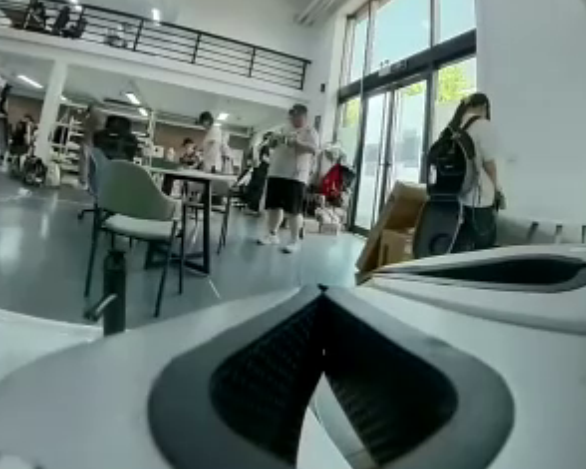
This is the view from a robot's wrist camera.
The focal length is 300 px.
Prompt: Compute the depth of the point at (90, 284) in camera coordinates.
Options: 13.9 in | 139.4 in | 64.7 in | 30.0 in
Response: 64.7 in

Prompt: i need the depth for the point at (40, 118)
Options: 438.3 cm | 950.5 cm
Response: 438.3 cm

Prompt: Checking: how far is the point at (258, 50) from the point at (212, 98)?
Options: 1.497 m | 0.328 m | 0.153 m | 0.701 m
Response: 1.497 m

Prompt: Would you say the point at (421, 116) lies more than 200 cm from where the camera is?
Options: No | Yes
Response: Yes

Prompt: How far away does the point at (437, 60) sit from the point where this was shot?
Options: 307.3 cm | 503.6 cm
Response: 307.3 cm

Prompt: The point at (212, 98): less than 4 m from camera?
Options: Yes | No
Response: No

